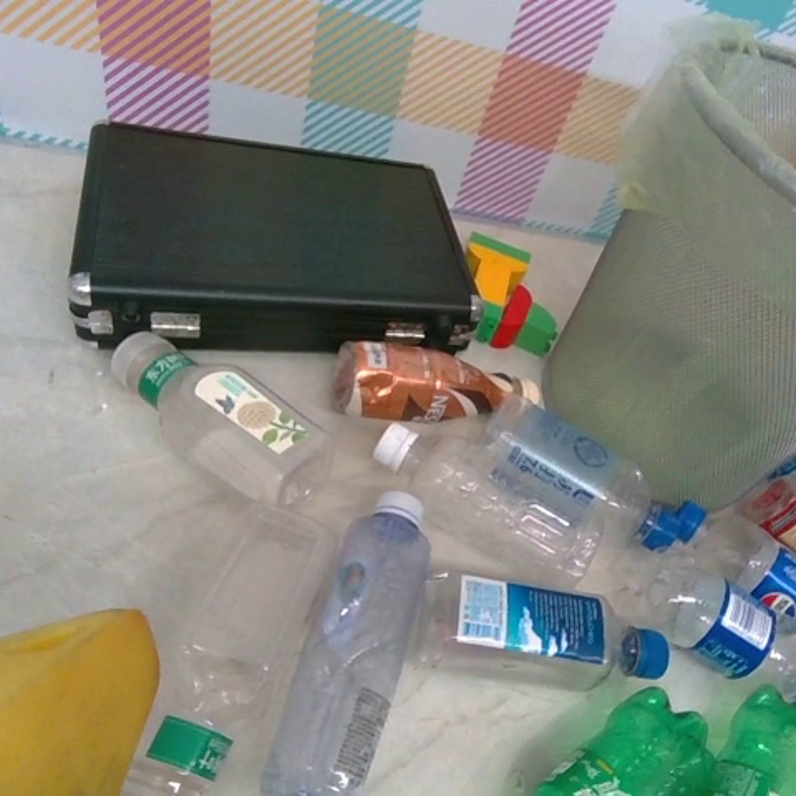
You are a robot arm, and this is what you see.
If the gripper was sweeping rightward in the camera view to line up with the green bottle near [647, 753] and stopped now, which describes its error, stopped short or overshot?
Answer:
stopped short
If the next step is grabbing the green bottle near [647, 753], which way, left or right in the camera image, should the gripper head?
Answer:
right
